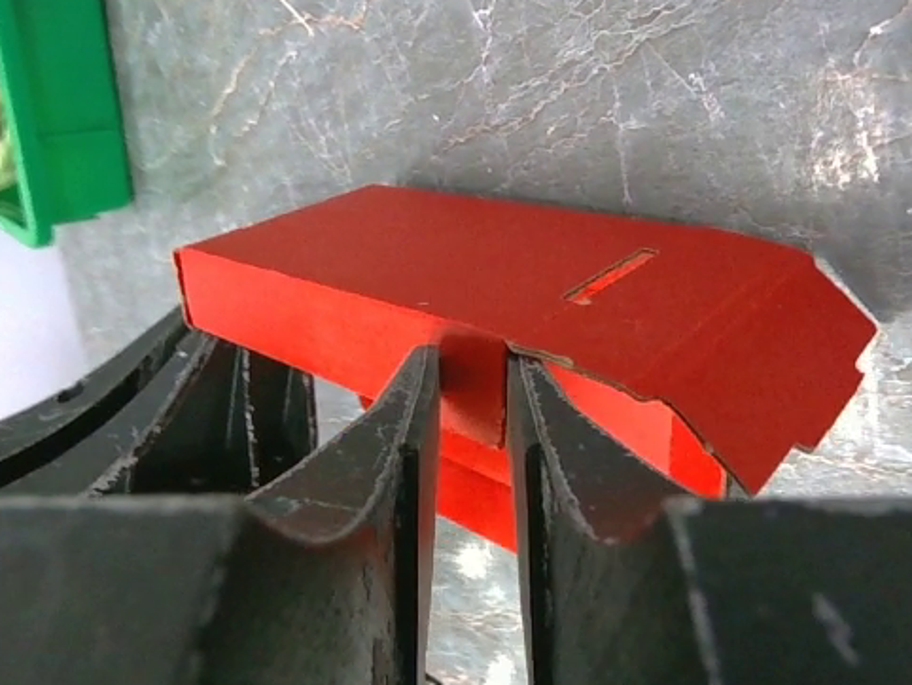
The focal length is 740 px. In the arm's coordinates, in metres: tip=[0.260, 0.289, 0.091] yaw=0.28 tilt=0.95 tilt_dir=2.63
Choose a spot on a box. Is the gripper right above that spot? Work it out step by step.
Box: at (506, 263)
Spot straight below the gripper: (471, 366)
Offset right in the picture ≈ -0.014 m, after correcting for the viewing angle (in raw pixels, the point is right of the landing spot)
Offset up in the picture ≈ 0.014 m
Picture right, in the arm's axes = (cos(yaw), sin(yaw)) = (cos(0.28), sin(0.28)) = (0.961, 0.276)
Picture up, in the arm's axes = (-sin(yaw), cos(yaw)) = (-0.276, 0.961)
Move = offset right * picture right + offset up * picture up = -0.014 * (0.961, 0.276) + 0.014 * (-0.276, 0.961) = (-0.017, 0.010) m
Target = tip + move = (0.260, 0.289) + (-0.017, 0.010) = (0.243, 0.299) m
Length of the move = sqrt((-0.017)^2 + 0.010^2) = 0.01972 m
Lined up (within 0.02 m)? 0.01972 < 0.02, so yes
